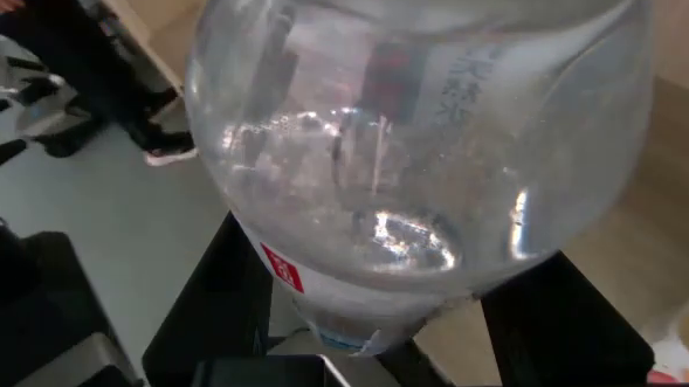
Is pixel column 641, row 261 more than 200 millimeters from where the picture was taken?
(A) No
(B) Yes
(B) Yes
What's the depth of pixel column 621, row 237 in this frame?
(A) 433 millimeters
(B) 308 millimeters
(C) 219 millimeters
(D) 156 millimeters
(A) 433 millimeters
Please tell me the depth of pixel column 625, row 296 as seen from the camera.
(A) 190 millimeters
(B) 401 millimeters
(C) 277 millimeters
(B) 401 millimeters
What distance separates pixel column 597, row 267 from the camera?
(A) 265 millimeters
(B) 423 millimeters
(B) 423 millimeters
